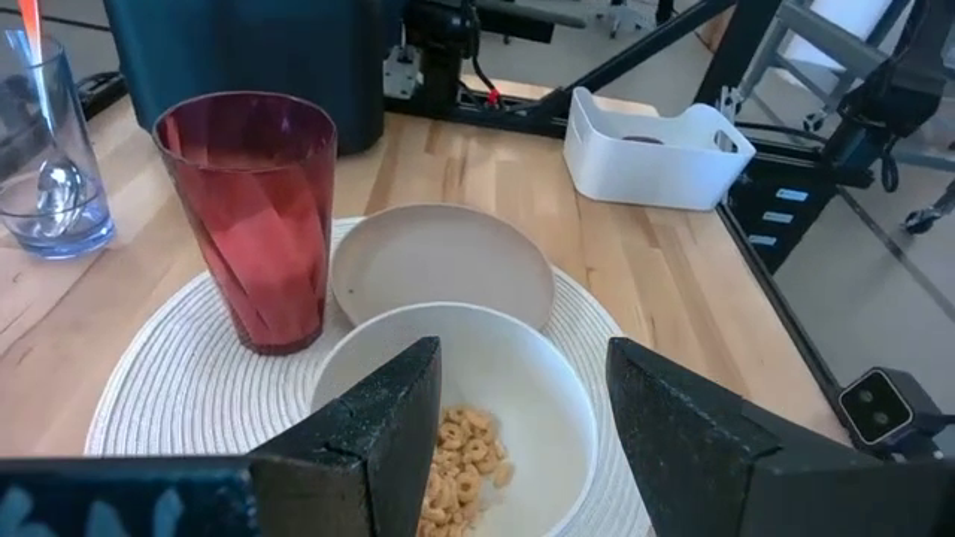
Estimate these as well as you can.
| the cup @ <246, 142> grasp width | 77 mm |
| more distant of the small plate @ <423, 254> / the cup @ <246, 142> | the small plate |
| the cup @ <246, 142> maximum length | 154 mm |
